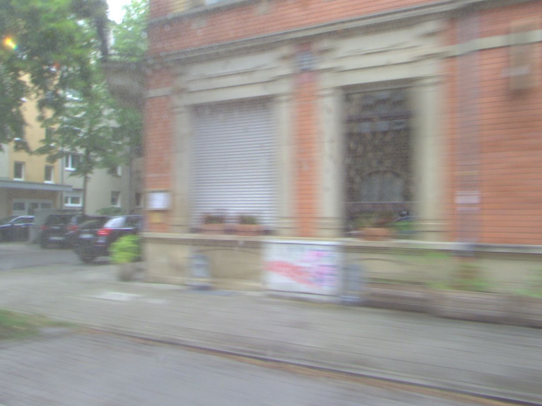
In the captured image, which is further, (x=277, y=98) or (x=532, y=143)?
(x=277, y=98)

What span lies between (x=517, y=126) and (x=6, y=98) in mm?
19695

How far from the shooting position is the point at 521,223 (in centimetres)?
629

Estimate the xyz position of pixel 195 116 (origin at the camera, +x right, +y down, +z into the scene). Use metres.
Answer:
(-1.51, -1.64, 8.51)

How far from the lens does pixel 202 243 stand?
8114mm

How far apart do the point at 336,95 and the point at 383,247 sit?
2.47m

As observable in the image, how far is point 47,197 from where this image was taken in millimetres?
31084

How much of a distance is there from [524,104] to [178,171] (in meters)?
5.63

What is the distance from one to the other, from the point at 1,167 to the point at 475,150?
29.7m

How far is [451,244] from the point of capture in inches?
263

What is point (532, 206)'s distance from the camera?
624cm

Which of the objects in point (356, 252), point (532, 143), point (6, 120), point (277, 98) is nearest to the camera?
point (532, 143)

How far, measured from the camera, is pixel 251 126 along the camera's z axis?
8105 millimetres

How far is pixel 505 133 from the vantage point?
636 centimetres

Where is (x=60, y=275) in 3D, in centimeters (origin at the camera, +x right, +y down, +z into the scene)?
(-487, 160, 970)

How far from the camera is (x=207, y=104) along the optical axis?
831 cm

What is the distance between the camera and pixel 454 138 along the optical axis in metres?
6.70

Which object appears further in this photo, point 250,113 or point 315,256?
point 250,113

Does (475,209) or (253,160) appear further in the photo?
(253,160)

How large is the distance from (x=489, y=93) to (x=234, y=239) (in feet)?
14.7

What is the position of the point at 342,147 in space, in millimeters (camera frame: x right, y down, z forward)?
(1162, -891, 7469)

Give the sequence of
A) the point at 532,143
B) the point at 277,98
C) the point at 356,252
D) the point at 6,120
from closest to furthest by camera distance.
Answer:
the point at 532,143, the point at 356,252, the point at 277,98, the point at 6,120

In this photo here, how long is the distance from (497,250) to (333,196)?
238 centimetres
